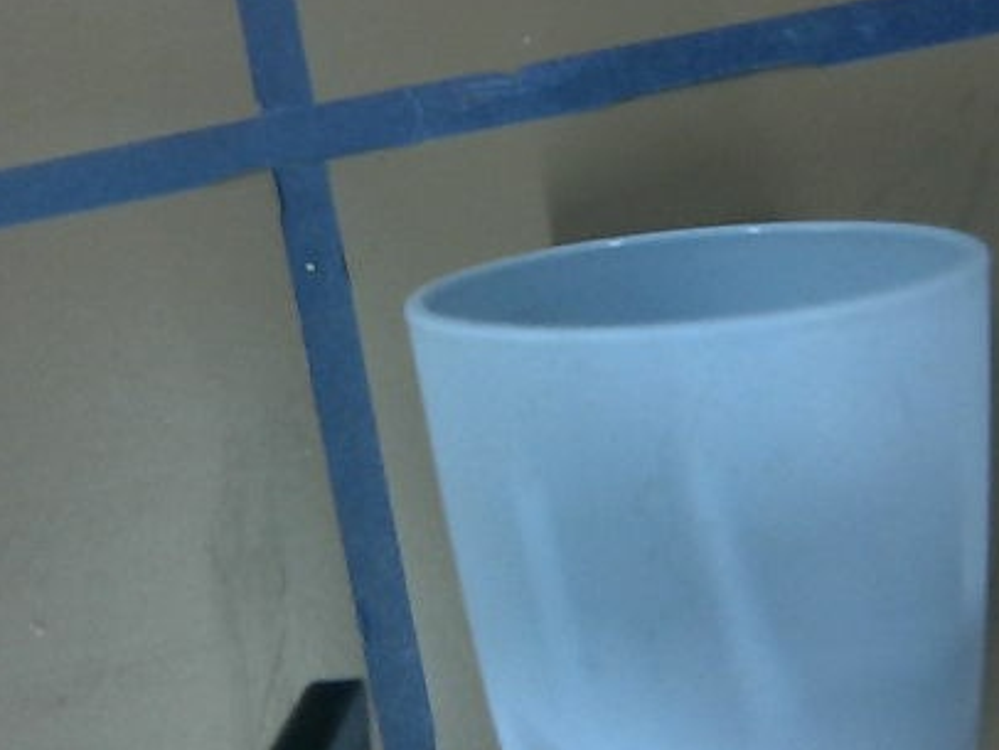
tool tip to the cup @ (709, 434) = 45 millimetres.
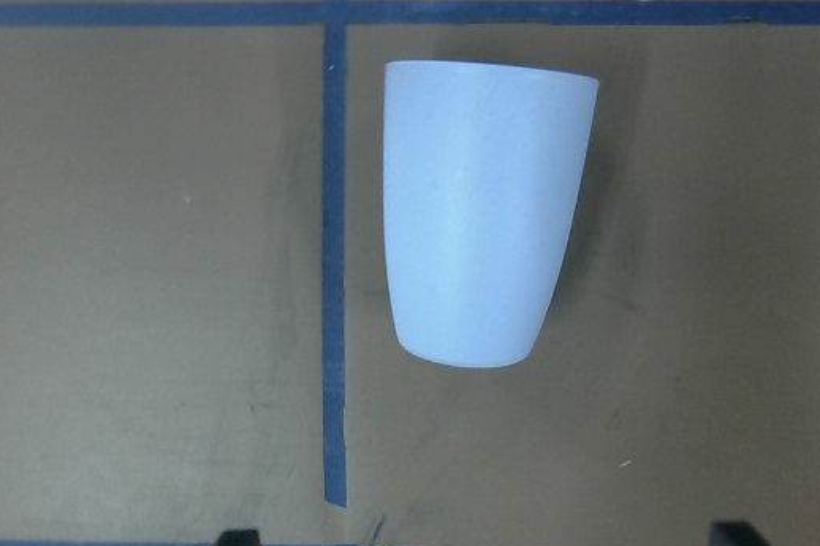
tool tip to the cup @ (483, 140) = 134 millimetres.
